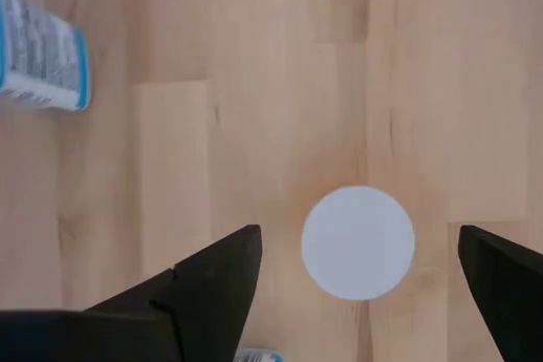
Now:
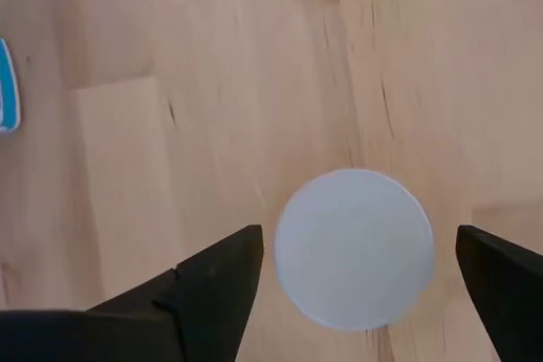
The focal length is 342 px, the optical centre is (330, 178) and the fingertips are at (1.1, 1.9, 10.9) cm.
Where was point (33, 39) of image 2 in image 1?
[107, 37]
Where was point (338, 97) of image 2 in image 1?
[353, 116]
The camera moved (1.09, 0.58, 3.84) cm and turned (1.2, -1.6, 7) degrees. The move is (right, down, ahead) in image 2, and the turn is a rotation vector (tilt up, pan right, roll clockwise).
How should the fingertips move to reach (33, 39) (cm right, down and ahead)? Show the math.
In image 1: (107, 37)
Lens distortion: small
Without the rotation = (107, 37) rotated by (-1.2, 1.6, -7) degrees = (107, 75)
Shift in x = 107 − 33 = 74 px
Pixels from centre = 107 − 330 = -223 px
Depth = (focal length × move right − pixels from centre × move ahead) ÷ shift = (342 × 1.09 − (-223) × 3.84) ÷ 74 = (372.78 − (-856.32)) ÷ 74 = 1229.1 ÷ 74 = 16.6 cm
Right of the camera ≈ -14.6 cm
Down from the camera ≈ -6.8 cm
From the fingertips = (right, down, depth) − fingertips = (-14.6, -6.8, 16.6) − (1.1, 1.9, 10.9) = (-15.7, -8.7, 5.7) cm
Between the fingers? no
